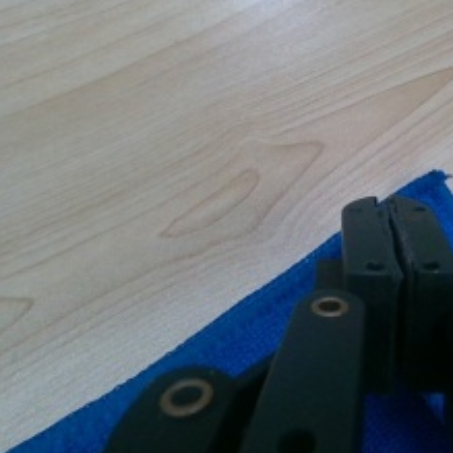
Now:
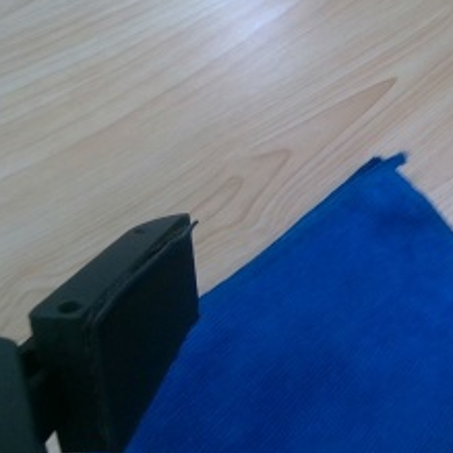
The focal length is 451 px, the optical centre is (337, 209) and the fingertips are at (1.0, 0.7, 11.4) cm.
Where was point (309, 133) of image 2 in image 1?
[349, 123]
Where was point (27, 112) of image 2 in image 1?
out of view
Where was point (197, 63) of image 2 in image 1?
[217, 13]
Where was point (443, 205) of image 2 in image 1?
out of view
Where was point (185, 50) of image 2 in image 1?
out of view
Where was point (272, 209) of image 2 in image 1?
[293, 220]
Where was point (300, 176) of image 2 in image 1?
[334, 180]
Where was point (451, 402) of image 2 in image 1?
out of view
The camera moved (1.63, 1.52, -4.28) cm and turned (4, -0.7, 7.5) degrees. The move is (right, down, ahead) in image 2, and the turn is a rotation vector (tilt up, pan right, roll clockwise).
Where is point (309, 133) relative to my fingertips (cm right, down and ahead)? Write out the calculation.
Match in image 1: (349, 123)
Lens distortion: small
Corrected for the turn = (349, 123) rotated by (-4, 0.7, -7.5) degrees = (345, 154)
Disparity in x = 345 - 309 = 36 px
Pixels from centre = 345 - 337 = 8 px
Depth = (focal length * move right - pixels from centre * move ahead) / disparity = (451 * 1.63 - 8 * (-4.28)) / 36 = (735.13 - (-34.24)) / 36 = 769.37 / 36 = 21.4 cm
Right of the camera = (x - centre x) * depth / focal length = (309 - 337) * 21.4 / 451 = -1.3 cm
Down from the camera = (y - centre y) * depth / focal length = (133 - 209) * 21.4 / 451 = -3.6 cm
From the fingertips = (right, down, depth) - fingertips = (-1.3, -3.6, 21.4) - (1.0, 0.7, 11.4) = (-2.3, -4.3, 10.0) cm
Would the fingertips close on that exact spot? no
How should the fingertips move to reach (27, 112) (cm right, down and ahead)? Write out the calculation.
Match in image 1: out of view, so can't triangulate
Estimated depth ~ 20.2 cm
Right of the camera ~ -14.1 cm
Down from the camera ~ -4.4 cm
From the fingertips = (right, down, depth) - fingertips = (-14.1, -4.4, 20.2) - (1.0, 0.7, 11.4) = (-15.1, -5.1, 8.8) cm
Would the fingertips close on that exact spot? no
